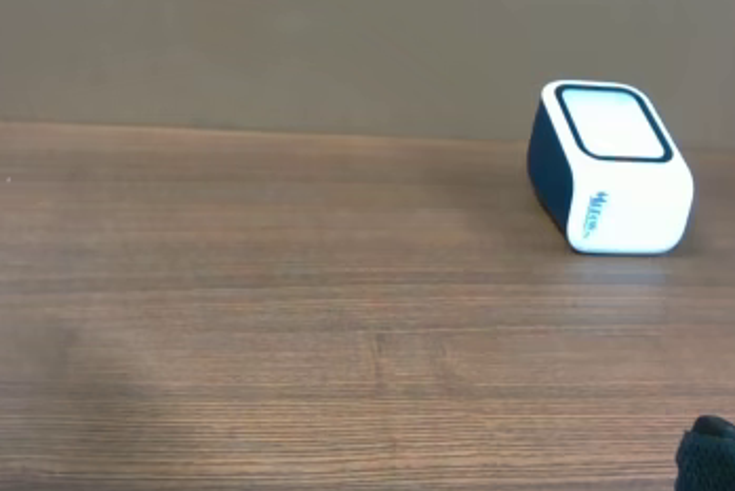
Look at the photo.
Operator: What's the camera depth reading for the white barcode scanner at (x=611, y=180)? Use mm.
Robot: From where the picture was taken, the white barcode scanner at (x=611, y=180) is about 458 mm away.
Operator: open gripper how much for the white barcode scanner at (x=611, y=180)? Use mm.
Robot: The real width of the white barcode scanner at (x=611, y=180) is roughly 110 mm.
